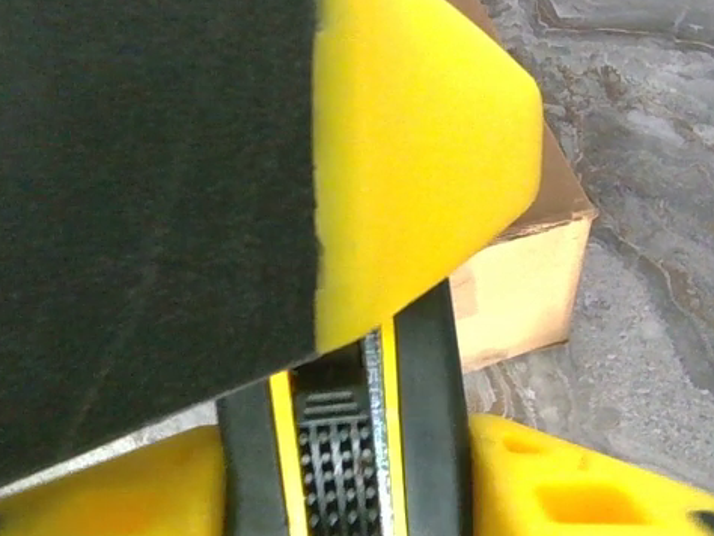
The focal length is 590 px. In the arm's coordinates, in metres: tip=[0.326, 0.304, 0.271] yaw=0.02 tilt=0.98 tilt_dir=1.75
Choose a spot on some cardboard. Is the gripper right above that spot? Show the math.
Cardboard: at (514, 291)
Where the gripper would land: (344, 450)
Error right in the image ≈ 0.039 m
Error up in the image ≈ 0.076 m
Image right, in the arm's axes = (cos(yaw), sin(yaw)) = (cos(0.02), sin(0.02)) = (1.000, 0.020)
Image up, in the arm's axes = (-sin(yaw), cos(yaw)) = (-0.020, 1.000)
Move = error right * image right + error up * image up = 0.039 * (1.000, 0.020) + 0.076 * (-0.020, 1.000) = (0.037, 0.077) m
New position = tip + move = (0.326, 0.304) + (0.037, 0.077) = (0.363, 0.381) m
Distance to move = sqrt(0.037^2 + 0.077^2) = 0.085 m
Lined up (within 0.02 m)? 0.085 >= 0.02, so no
